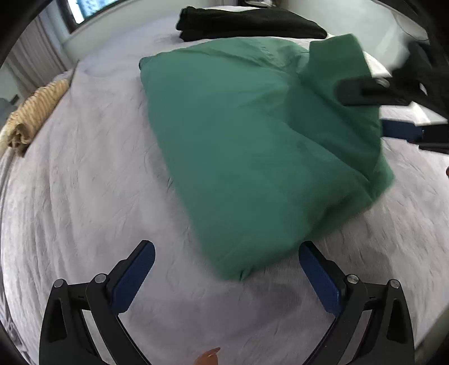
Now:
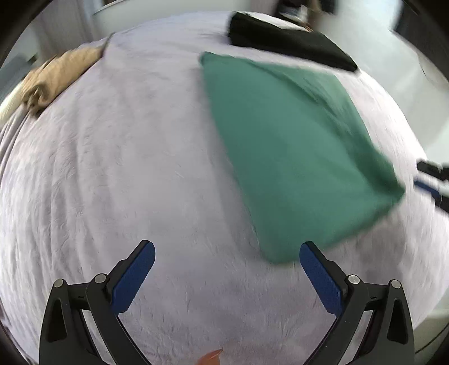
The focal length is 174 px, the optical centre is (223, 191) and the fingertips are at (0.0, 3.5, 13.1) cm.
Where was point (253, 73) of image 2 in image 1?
[188, 59]
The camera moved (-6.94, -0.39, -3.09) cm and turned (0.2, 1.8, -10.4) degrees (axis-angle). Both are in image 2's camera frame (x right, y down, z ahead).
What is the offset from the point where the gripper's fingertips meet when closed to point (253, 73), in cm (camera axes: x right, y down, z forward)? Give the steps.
Same point in image 1: (188, 59)
Lens distortion: too large to triangulate
Depth ≈ 22.3 cm
Right of the camera ≈ 4.6 cm
Down from the camera ≈ -18.5 cm
From the fingertips = (right, down, depth) − fingertips = (4.6, -18.5, 22.3) − (0.0, 3.5, 13.1) = (4.6, -22.0, 9.2) cm
Between the fingers? no
